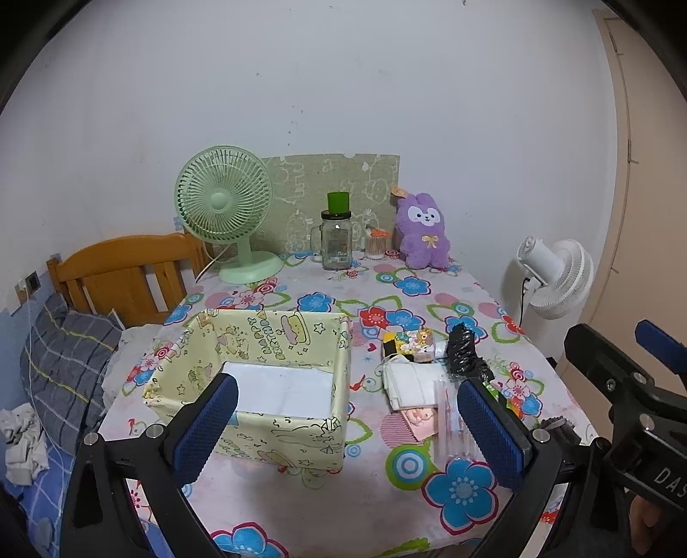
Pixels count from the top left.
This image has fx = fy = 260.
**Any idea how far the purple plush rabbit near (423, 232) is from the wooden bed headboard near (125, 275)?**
Approximately 98.2 cm.

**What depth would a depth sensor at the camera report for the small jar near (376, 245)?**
Approximately 68.3 cm.

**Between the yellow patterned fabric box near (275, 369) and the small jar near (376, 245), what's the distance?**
Approximately 45.3 cm.

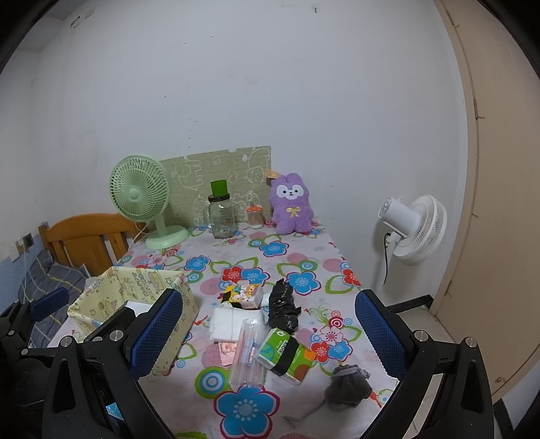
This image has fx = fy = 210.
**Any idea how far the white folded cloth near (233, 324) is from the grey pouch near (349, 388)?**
Approximately 19.9 cm.

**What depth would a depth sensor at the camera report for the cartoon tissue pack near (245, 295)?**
Approximately 36.6 cm.

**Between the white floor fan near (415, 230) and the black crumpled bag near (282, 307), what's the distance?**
Approximately 59.8 cm.

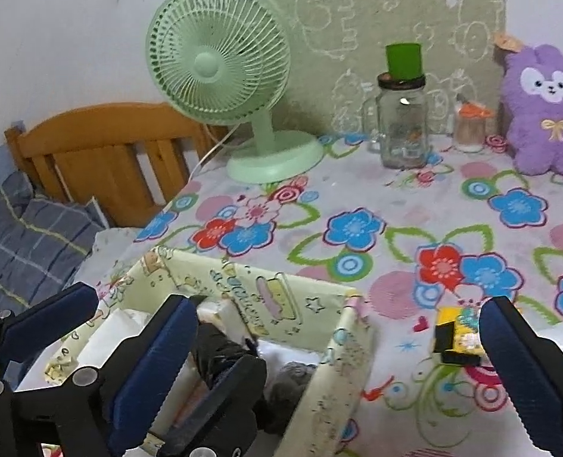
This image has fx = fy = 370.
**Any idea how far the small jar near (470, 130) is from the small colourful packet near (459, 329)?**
Approximately 37.4 cm.

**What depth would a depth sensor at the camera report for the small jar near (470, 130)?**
Approximately 50.8 cm.

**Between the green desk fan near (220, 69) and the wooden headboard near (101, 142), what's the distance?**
Approximately 59.7 cm.

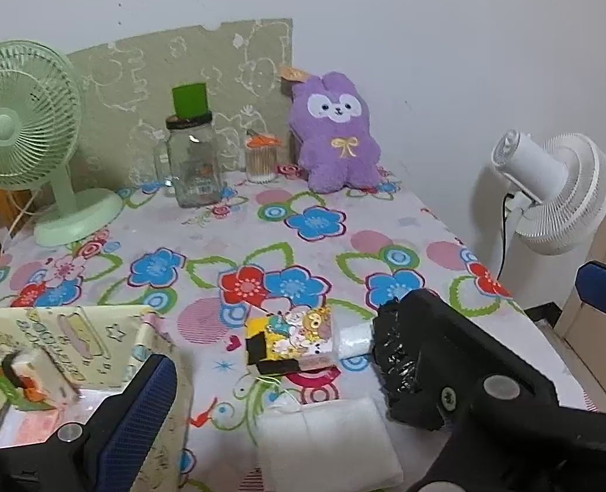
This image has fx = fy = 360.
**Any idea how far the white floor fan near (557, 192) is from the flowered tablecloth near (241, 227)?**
Approximately 61.8 cm.

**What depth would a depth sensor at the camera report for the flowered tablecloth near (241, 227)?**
Approximately 48.4 cm.

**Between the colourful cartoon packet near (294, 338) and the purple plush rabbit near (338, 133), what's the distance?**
Approximately 37.0 cm.

